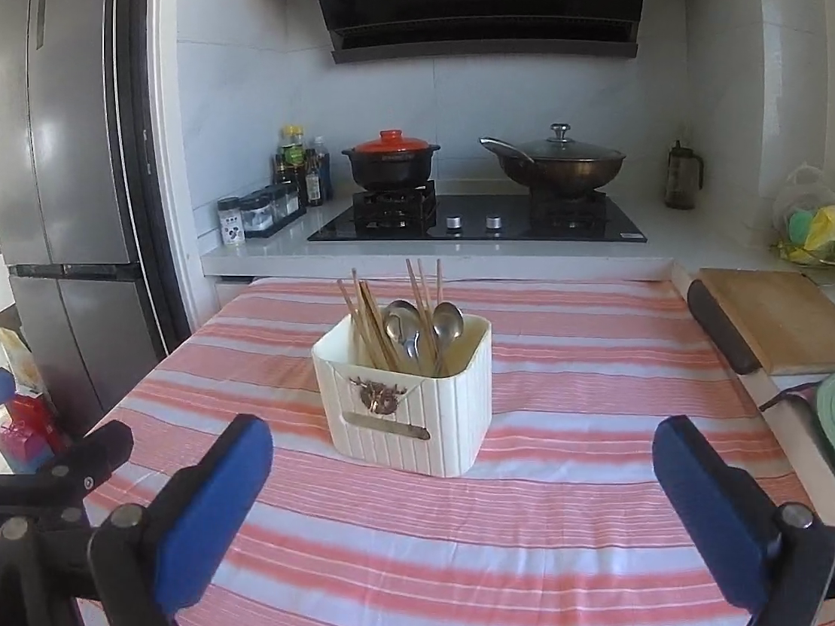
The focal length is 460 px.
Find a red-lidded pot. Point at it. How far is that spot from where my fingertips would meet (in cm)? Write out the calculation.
Where the fingertips would meet: at (464, 406), depth ≈ 12.9 cm
Red-lidded pot: at (394, 160), depth ≈ 107.4 cm
Forward = object depth − fingertip depth = 107.4 − 12.9 = 94.5 cm
Right of the fingertips ≈ -15.7 cm
Down from the fingertips ≈ -31.8 cm
Distance = √(forward² + right² + down²) = √(94.5² + (-15.7)² + (-31.8)²) = 100.9 cm
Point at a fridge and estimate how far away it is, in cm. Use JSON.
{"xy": [93, 331], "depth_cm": 102.6}
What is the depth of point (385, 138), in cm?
110.9
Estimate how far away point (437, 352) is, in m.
0.48
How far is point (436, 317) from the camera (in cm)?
48.0
